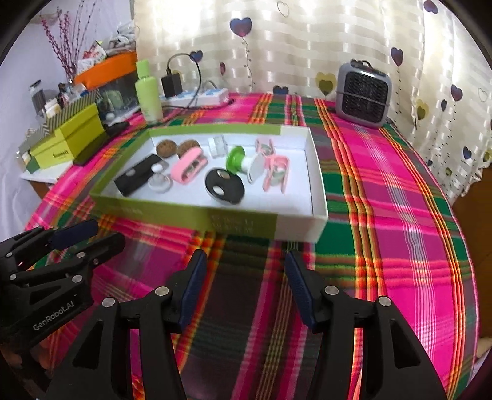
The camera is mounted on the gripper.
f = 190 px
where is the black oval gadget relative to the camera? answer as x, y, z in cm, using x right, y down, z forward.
(-1.8, -1.8, 17.3)
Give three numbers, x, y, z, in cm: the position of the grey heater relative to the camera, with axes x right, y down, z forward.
(22.9, -22.9, 25.9)
